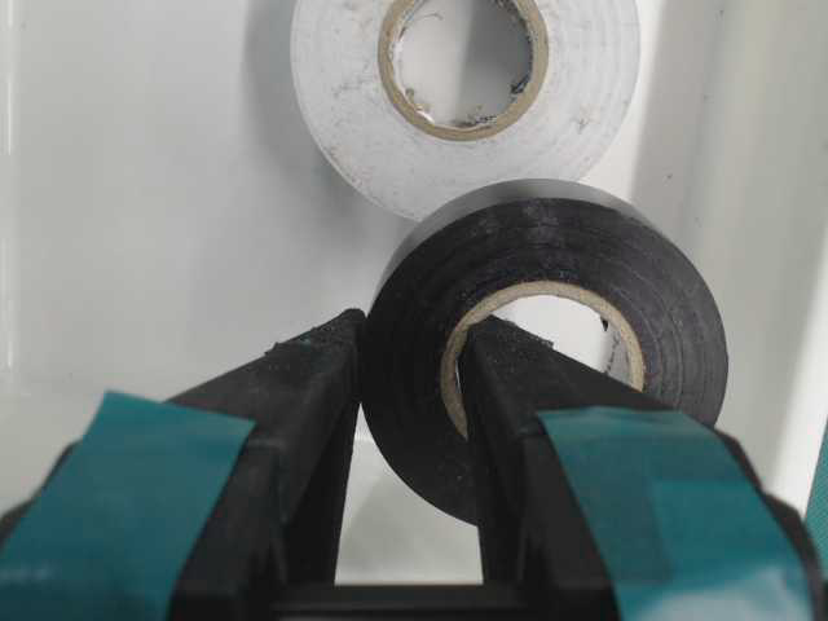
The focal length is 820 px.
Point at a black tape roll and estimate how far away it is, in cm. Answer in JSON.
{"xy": [510, 236], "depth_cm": 12.6}
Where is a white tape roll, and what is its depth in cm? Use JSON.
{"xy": [395, 141], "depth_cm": 18.4}
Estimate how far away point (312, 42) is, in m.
0.181
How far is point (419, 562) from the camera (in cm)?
19.7
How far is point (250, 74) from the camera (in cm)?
20.4
